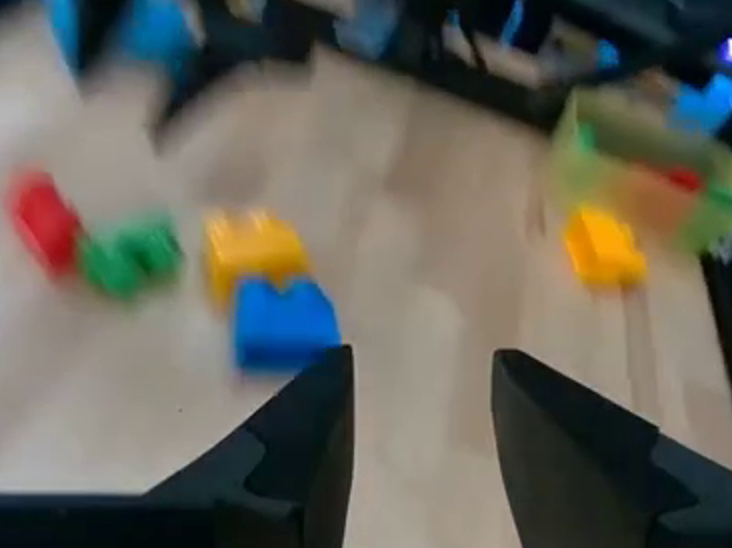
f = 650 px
Question: Would you say the blue brick at (287, 321) is wider than 10 centimetres? Return a boolean.
Answer: False

Question: Distance of the blue brick at (287, 321) relative to the yellow block at (251, 241), in centimeters?
Answer: 7.1 centimetres

Question: Estimate the distance from the camera to the blue brick at (287, 321). In centimeters, please.
Answer: 41.3 centimetres

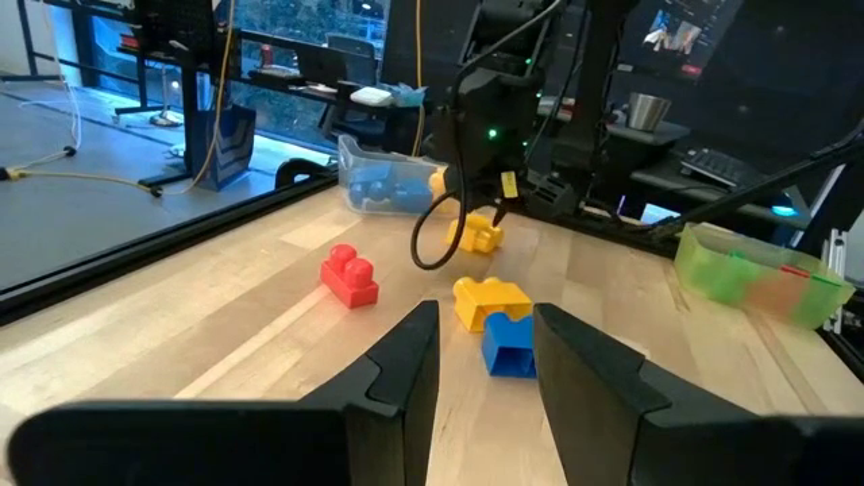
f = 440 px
Question: Would you say the red block at (346, 270) is wider than 2 centimetres? Return a boolean.
Answer: True

Question: Distance of the red block at (346, 270) relative to the blue brick at (508, 336), in centimeters?
Answer: 16.4 centimetres

Question: Estimate the distance from the camera to the blue brick at (508, 336). In centimeters, please.
Answer: 36.7 centimetres

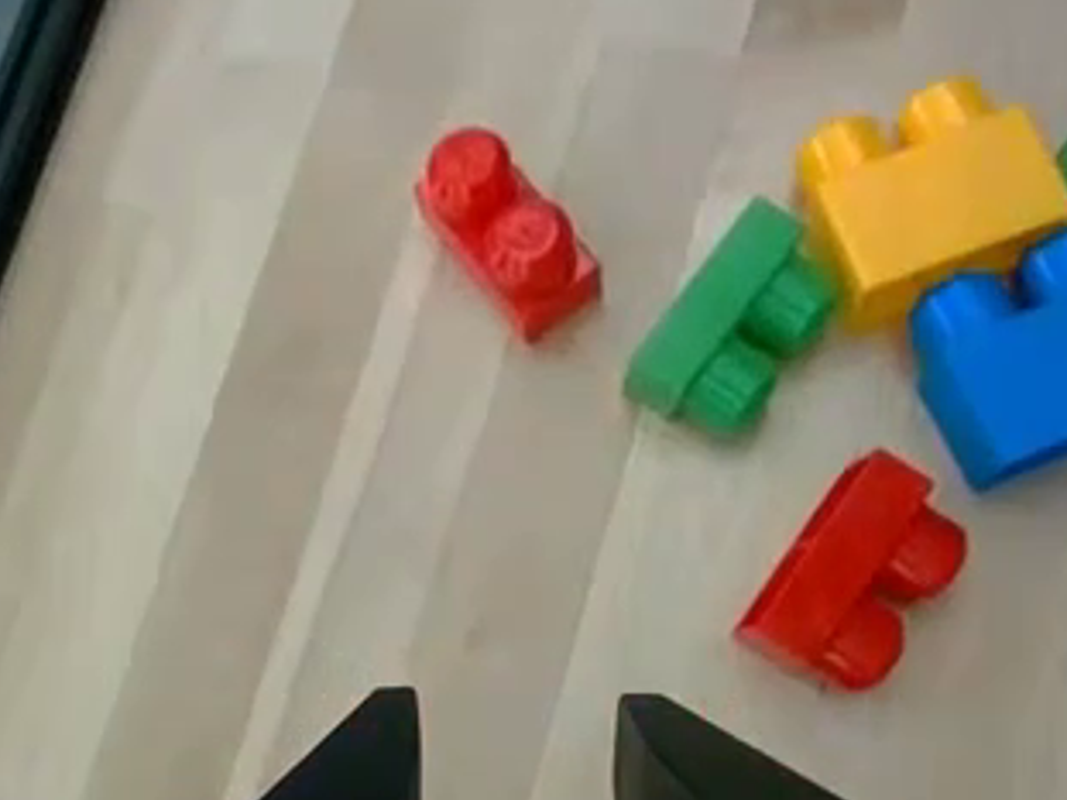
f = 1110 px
Question: Distance of the yellow-orange block at (931, 211) relative to the red block at (876, 554), in centimeters?
Answer: 10.3 centimetres

Question: Estimate the distance from the camera to the yellow-orange block at (931, 211). In centimeters, please.
Answer: 32.1 centimetres

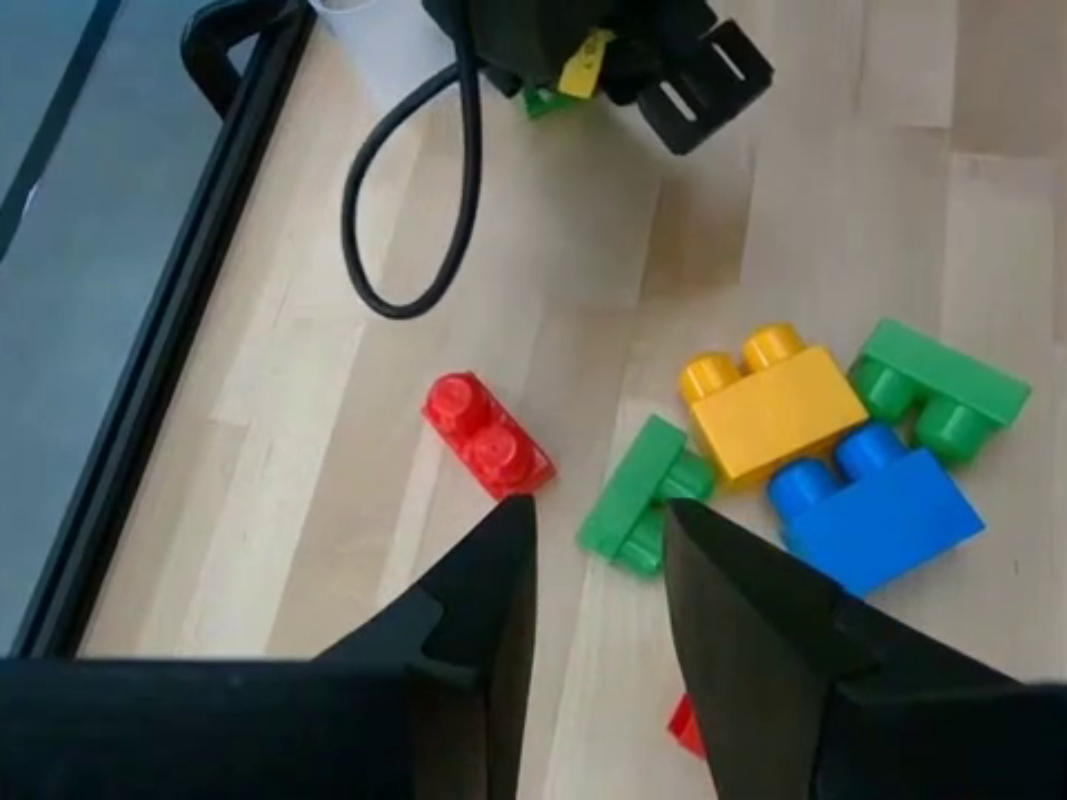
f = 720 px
Question: Distance of the long green block at (912, 370) relative to the blue block at (872, 525), in centimeters?
Answer: 6.9 centimetres

Question: Estimate the distance from the camera to the blue block at (872, 525). In centimeters, please.
Answer: 28.3 centimetres

